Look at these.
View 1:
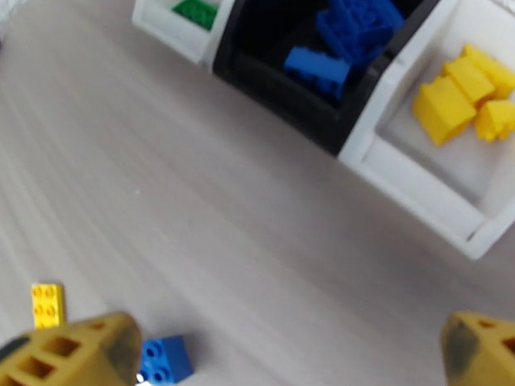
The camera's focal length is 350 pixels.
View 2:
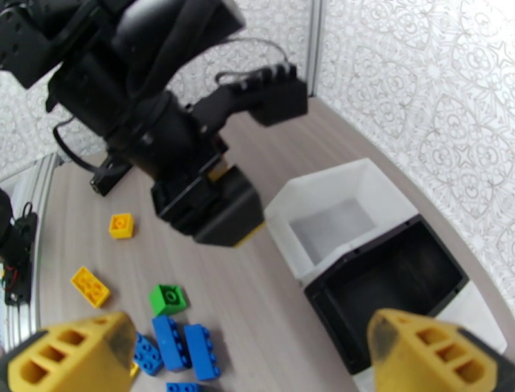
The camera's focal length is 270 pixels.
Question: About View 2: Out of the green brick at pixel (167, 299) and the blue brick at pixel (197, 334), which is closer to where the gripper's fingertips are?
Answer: The blue brick.

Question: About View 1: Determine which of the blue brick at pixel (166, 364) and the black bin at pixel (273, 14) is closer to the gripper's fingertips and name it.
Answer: The blue brick.

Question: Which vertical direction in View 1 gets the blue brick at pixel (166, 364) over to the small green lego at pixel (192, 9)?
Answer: Up.

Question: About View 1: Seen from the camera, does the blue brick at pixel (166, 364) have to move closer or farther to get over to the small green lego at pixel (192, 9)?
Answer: Farther.

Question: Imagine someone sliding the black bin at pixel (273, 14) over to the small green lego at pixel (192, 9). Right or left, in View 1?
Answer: Left.

